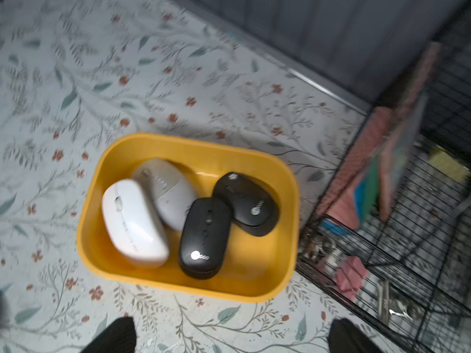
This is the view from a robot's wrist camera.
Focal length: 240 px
1. Operator check: the black mouse at 253,205 left or right of TCP?
Right, that's it.
2. In which direction and by how much should the end effector translate sideways to align with the white mouse at 133,224? No need to be exact.
Estimate: 119 mm to the left.
3. How far must you still advance to be level with the white mouse at 133,224? No need to be exact.
Roughly 167 mm ahead of the tips.
4. Please estimate how far the black mouse at 253,205 lies ahead of the gripper tips along its pointing axis. No need to be exact.
Still 208 mm.
